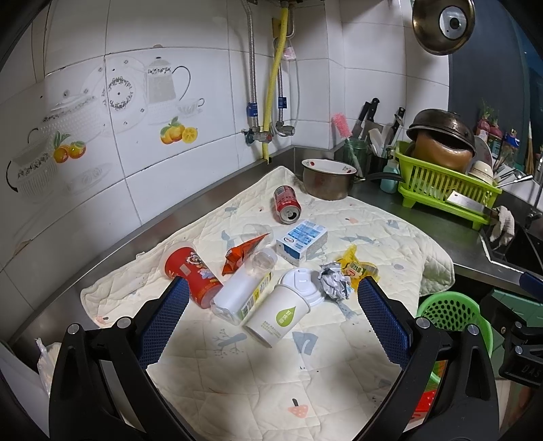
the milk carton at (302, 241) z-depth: 43.1 centimetres
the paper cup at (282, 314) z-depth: 27.2 centimetres
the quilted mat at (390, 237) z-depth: 47.5 centimetres
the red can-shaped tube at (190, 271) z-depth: 33.3 centimetres
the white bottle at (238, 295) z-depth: 33.5 centimetres
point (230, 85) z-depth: 46.4 centimetres
